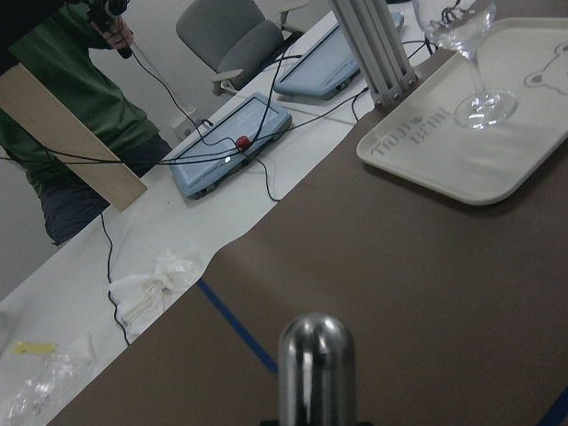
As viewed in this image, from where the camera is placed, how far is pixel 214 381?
0.441m

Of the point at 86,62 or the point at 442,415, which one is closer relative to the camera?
the point at 442,415

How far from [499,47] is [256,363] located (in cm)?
51.9

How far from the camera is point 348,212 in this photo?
0.511m

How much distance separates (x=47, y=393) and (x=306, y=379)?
70.7 centimetres

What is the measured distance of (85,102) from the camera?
128.4cm

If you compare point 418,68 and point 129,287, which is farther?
point 129,287

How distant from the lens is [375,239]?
1.514 feet

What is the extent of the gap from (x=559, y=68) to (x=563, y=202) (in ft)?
0.687

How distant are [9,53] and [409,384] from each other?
95.7cm

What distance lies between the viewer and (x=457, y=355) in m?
0.337

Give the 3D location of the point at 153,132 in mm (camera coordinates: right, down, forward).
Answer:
(-440, -270, 1446)

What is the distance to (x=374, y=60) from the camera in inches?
23.02

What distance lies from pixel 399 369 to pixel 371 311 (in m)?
0.064

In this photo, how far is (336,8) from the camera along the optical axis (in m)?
0.539

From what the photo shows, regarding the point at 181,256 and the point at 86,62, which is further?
the point at 86,62

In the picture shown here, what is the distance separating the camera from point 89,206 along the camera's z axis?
1.212 m

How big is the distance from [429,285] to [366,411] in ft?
0.408

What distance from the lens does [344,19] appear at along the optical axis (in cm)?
54.8

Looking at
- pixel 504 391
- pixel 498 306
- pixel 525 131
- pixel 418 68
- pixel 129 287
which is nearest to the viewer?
pixel 504 391

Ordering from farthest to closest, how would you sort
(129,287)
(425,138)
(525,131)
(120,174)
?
(120,174) → (129,287) → (425,138) → (525,131)

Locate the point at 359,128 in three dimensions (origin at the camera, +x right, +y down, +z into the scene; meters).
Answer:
(0.108, -0.121, 0.614)

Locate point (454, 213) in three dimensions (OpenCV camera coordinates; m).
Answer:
(0.172, 0.001, 0.431)
